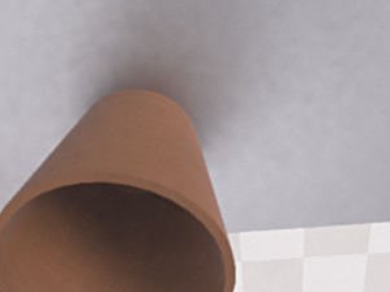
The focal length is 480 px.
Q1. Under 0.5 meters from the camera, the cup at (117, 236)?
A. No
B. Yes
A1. B

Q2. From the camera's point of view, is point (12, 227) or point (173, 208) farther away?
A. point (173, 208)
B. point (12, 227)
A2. A

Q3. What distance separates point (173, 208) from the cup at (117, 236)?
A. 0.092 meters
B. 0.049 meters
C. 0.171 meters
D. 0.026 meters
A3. D

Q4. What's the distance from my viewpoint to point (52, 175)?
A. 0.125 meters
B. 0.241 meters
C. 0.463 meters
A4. A

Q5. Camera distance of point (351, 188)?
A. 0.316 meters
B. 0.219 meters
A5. B

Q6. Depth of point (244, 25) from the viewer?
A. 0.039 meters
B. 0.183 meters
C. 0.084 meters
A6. B

